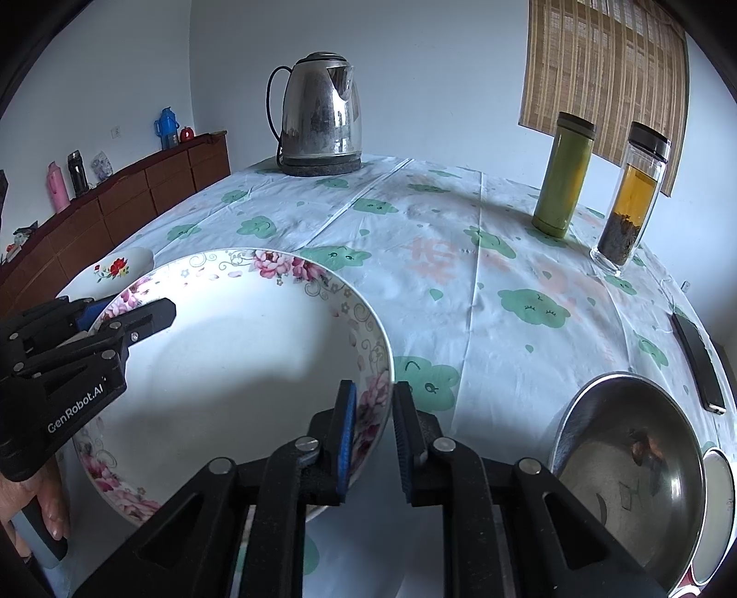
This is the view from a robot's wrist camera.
- pixel [345, 136] camera distance: 17.1 in.
- farther of pixel [260, 87] and pixel [325, 142]: Pixel [260, 87].
- d(pixel [596, 384], pixel [505, 342]): 3.7 in.
- pixel [255, 92] z-depth: 56.6 in.
- depth to pixel [596, 384]: 3.7 in.
- pixel [352, 261] range from camera: 9.7 in.
